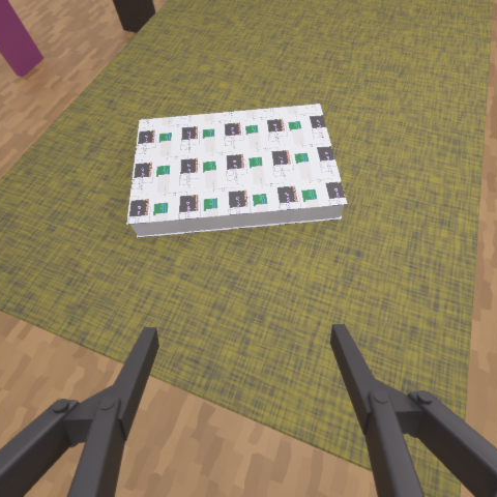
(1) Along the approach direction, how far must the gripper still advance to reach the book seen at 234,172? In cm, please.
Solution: Approx. 27.2cm.
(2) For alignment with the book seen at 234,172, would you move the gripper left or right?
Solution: Left.
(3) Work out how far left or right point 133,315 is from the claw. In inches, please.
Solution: Should be 4.7in left.
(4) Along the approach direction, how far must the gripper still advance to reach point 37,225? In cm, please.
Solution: Estimated 26.4cm.
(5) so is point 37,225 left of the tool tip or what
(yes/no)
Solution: yes
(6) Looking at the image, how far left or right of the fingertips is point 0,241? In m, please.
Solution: Estimate: 0.298m left.
